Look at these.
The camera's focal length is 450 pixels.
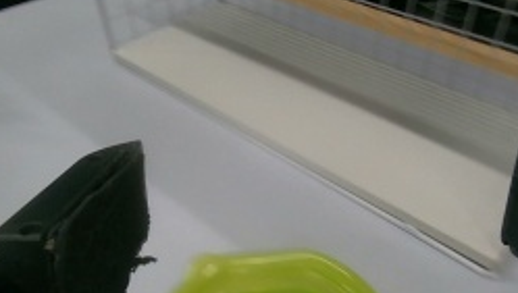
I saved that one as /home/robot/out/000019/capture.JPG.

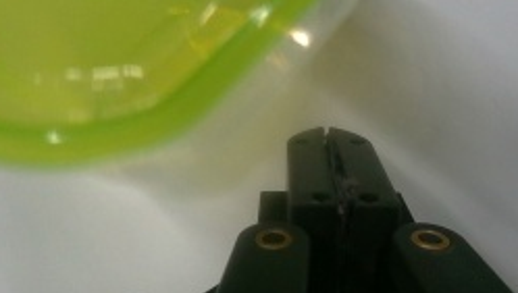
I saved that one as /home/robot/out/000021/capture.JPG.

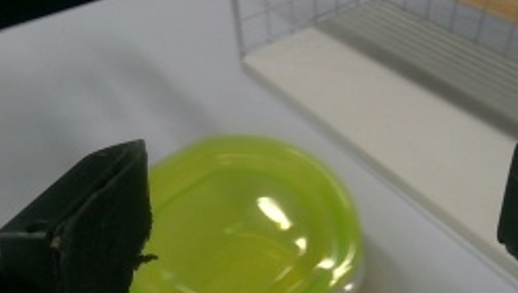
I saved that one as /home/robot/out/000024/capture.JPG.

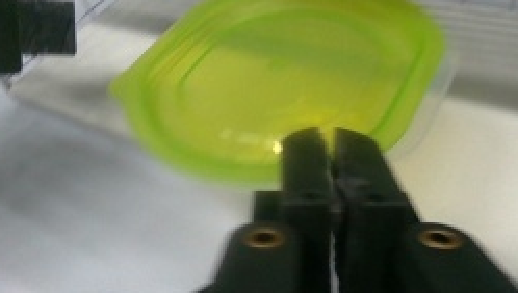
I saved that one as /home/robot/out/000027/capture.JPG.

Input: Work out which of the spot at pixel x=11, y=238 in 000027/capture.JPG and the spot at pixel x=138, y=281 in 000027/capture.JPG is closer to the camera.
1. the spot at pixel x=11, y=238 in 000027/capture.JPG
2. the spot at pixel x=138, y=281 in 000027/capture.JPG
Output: 2
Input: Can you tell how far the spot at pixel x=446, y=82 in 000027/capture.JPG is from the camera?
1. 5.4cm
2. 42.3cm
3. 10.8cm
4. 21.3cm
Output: 4
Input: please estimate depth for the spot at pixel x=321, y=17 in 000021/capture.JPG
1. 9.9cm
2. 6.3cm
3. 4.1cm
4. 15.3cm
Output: 4
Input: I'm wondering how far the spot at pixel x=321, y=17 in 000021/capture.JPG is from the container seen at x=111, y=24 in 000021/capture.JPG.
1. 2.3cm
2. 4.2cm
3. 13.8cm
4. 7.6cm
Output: 4
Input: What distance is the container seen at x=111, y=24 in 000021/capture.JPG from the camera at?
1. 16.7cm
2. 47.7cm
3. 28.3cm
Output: 1
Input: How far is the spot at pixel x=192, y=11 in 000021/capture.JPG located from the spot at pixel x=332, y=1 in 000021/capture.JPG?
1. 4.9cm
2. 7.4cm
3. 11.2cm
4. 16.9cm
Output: 1
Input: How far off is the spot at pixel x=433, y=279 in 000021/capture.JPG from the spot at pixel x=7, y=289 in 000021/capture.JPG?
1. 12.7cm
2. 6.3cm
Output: 1
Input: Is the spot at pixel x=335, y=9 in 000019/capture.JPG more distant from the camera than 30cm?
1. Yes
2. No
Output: 1
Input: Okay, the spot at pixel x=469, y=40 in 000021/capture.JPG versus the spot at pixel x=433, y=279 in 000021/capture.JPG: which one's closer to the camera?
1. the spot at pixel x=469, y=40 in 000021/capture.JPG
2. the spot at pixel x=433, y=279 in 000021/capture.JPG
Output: 2
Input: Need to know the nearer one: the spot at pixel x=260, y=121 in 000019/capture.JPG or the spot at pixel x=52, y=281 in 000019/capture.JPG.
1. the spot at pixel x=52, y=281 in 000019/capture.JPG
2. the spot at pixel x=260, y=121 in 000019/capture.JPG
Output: 1
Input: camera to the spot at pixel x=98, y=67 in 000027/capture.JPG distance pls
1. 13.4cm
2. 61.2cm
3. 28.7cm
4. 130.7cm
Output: 3
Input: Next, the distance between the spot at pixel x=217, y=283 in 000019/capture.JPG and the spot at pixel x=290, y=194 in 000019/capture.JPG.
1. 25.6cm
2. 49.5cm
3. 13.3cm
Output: 3
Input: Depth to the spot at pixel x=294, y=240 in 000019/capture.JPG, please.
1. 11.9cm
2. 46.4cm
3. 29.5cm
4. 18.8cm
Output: 3
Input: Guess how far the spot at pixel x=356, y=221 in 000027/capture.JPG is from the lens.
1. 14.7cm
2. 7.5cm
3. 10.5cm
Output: 2
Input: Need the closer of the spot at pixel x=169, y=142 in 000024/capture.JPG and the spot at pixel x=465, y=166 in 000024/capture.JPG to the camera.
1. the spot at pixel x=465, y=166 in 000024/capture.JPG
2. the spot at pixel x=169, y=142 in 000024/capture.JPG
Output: 1
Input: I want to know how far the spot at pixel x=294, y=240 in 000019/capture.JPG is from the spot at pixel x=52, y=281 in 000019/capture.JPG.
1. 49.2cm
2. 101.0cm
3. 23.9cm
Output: 3
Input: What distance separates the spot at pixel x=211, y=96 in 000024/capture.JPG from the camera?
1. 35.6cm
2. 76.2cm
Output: 1
